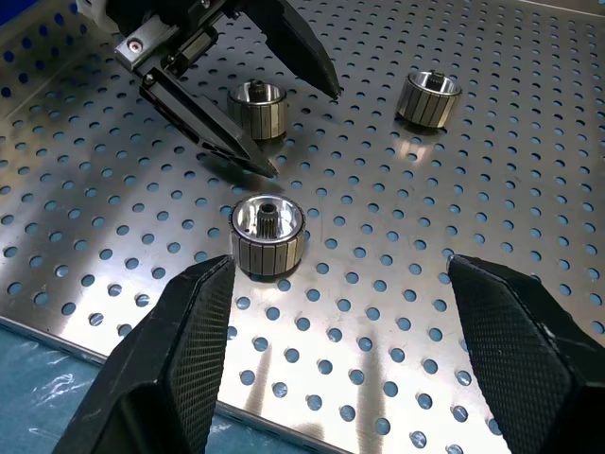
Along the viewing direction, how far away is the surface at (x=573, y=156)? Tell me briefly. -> The surface at (x=573, y=156) appears at a camera distance of 23.8 cm.
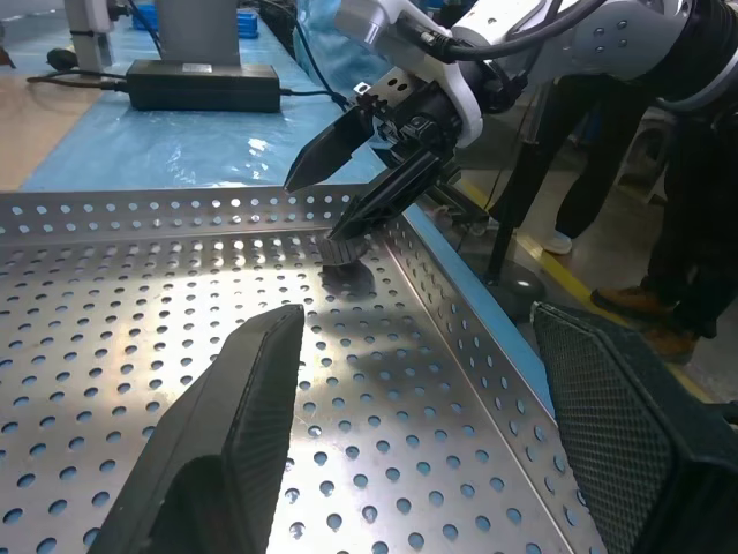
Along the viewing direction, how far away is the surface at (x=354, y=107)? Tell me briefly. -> The surface at (x=354, y=107) appears at a camera distance of 30.0 cm.
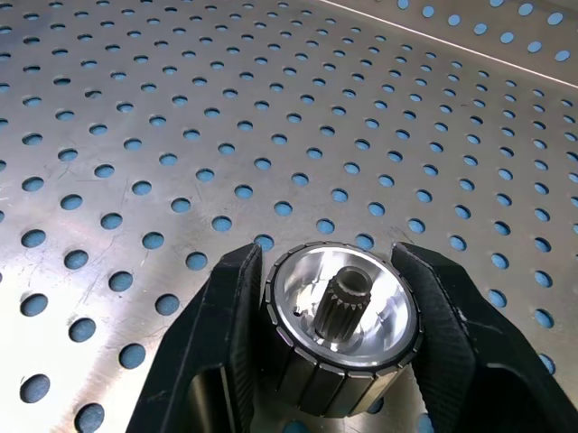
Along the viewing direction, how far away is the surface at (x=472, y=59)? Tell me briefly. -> The surface at (x=472, y=59) appears at a camera distance of 21.2 cm.
